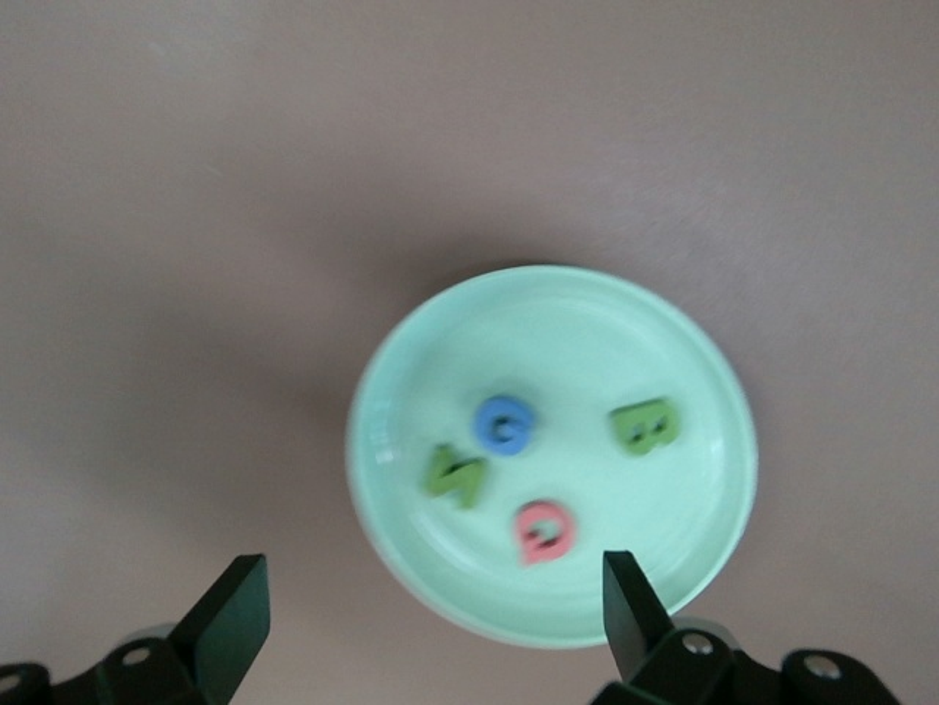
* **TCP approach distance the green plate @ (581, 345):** 132 mm
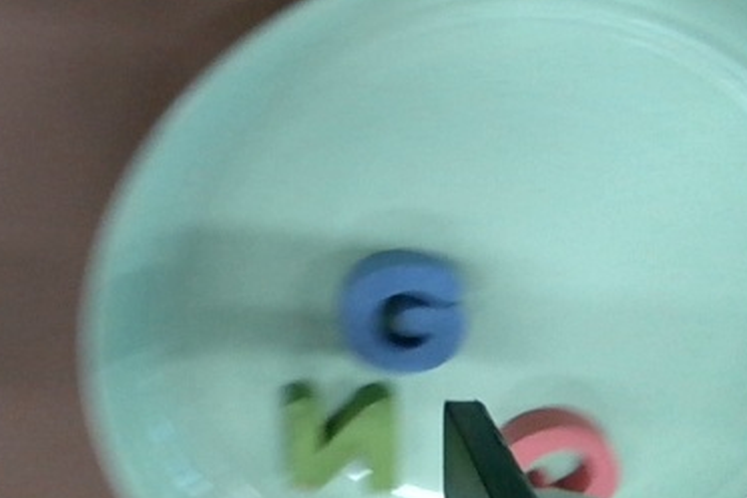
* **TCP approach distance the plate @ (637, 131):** 17 mm
